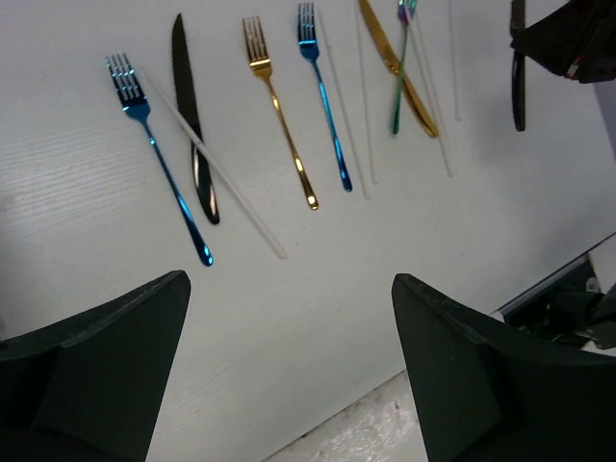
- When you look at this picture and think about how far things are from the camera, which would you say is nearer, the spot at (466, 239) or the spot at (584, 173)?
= spot at (466, 239)
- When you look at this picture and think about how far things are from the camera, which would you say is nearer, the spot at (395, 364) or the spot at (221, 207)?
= spot at (221, 207)
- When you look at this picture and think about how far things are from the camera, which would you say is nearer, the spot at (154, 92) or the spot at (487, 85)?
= spot at (154, 92)
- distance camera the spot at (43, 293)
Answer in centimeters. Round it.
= 33
